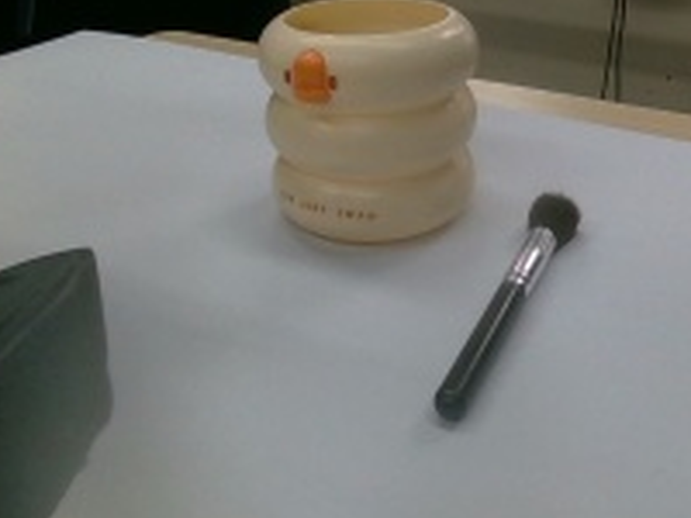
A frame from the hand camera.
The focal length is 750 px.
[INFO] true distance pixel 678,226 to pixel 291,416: 8.4 inches
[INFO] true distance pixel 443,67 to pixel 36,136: 12.2 inches
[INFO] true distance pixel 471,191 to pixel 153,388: 7.1 inches
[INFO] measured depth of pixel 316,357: 11.4 inches
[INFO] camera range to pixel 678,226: 14.0 inches
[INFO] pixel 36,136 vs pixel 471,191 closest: pixel 471,191
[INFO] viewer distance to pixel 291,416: 10.4 inches
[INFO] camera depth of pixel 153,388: 11.1 inches
